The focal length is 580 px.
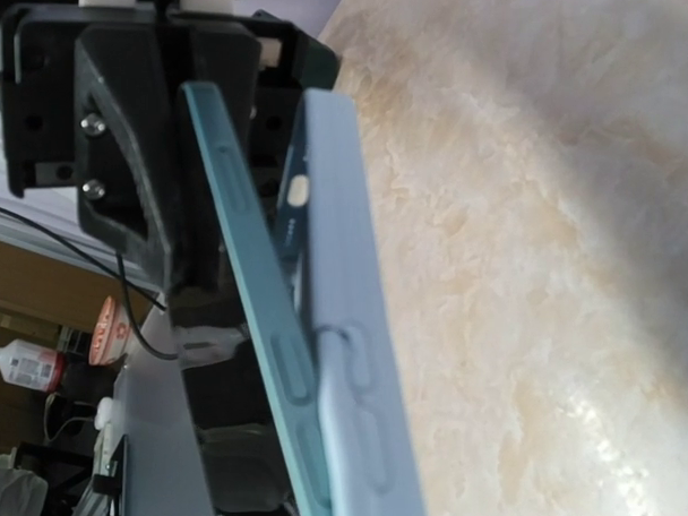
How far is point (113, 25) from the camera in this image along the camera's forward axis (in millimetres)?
148

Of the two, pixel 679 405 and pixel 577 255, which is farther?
pixel 577 255

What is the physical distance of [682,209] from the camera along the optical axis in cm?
19.4

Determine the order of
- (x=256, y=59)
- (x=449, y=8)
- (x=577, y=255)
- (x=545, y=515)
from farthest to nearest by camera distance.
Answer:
(x=449, y=8) > (x=577, y=255) > (x=545, y=515) > (x=256, y=59)

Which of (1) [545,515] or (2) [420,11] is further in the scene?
(2) [420,11]

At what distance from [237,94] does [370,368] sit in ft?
0.330

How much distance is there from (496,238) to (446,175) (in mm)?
65

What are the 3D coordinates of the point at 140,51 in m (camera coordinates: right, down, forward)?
(-0.054, -0.055, 0.145)

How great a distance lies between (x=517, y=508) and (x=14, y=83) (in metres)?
0.234

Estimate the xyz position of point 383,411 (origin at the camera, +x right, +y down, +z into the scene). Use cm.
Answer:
(0.5, 1.9, 7.1)

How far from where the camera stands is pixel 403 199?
0.359m

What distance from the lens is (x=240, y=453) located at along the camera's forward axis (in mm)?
125

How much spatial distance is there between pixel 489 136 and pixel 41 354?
86.2 cm

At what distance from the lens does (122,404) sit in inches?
33.09

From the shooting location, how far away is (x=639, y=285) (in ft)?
0.655

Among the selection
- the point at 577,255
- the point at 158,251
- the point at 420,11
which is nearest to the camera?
the point at 158,251

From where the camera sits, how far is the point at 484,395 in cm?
24.9

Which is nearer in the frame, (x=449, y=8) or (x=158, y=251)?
(x=158, y=251)

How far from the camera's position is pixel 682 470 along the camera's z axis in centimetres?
16.3

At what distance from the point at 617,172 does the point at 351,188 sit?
17.1 centimetres

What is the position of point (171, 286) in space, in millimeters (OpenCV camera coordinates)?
(-37, 6, 122)

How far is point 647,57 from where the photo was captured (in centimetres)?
22.6

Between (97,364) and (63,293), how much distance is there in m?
0.816
